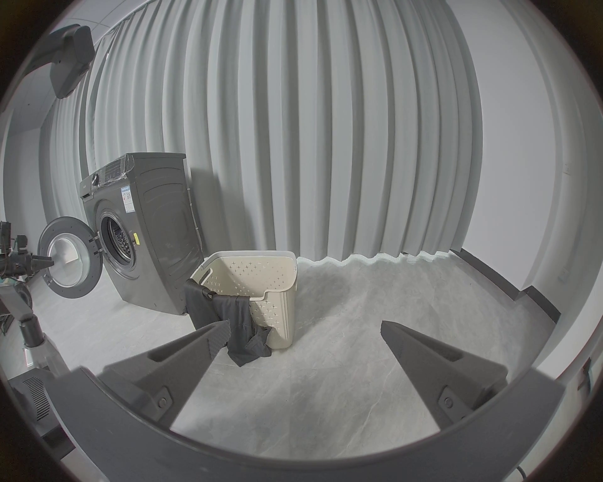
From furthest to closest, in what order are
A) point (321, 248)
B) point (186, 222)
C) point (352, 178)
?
point (321, 248)
point (352, 178)
point (186, 222)

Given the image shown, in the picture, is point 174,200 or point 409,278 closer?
point 174,200

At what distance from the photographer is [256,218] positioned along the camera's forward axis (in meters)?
1.09

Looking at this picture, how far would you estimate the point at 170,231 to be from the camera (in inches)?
27.03

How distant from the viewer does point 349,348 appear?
598 mm

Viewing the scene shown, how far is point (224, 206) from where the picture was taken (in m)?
1.01

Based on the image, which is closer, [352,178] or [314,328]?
[314,328]

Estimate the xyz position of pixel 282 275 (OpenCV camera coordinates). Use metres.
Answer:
(-0.086, 0.159, 0.722)

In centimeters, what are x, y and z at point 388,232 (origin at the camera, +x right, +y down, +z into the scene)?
(67.7, -6.0, 117.8)

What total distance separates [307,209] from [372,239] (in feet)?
1.76

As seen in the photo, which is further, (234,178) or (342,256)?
(342,256)

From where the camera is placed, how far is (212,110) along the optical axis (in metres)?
0.79

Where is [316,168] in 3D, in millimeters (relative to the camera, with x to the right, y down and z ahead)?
(93, -445, 955)

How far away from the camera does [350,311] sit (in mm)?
796

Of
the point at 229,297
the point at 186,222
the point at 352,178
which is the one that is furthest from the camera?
the point at 352,178

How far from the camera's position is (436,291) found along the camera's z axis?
0.85 metres

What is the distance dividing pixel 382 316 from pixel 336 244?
597 mm

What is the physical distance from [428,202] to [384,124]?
2.150 feet

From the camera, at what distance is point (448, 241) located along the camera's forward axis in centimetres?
114.7

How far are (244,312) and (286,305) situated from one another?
0.437 feet

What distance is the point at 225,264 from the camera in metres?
0.70

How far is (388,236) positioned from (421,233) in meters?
0.30

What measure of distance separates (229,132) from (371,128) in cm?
90.3
